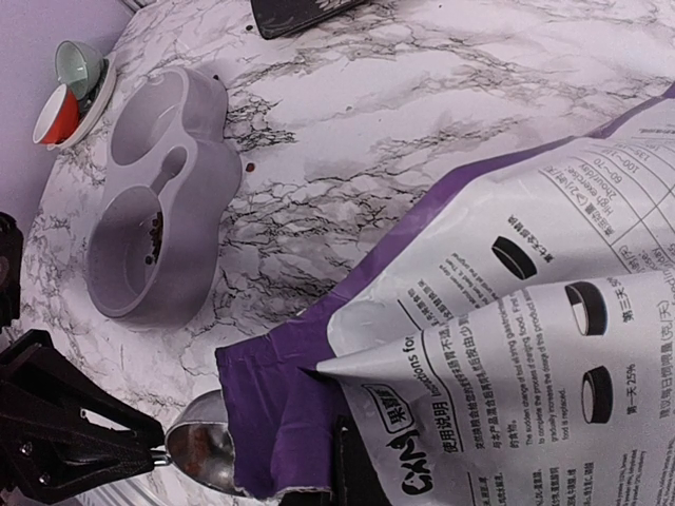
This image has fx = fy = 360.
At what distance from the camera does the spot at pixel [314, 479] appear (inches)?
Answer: Roughly 2.6 in.
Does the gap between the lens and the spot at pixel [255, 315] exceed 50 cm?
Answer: no
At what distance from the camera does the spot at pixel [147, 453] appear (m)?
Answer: The depth is 0.128 m.
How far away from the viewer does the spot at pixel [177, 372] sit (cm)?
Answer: 30.9 cm from the camera.
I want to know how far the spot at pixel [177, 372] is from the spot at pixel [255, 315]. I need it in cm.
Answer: Approximately 10.4 cm.
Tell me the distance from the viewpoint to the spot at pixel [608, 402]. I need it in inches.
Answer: The spot at pixel [608, 402] sits about 2.7 in away.
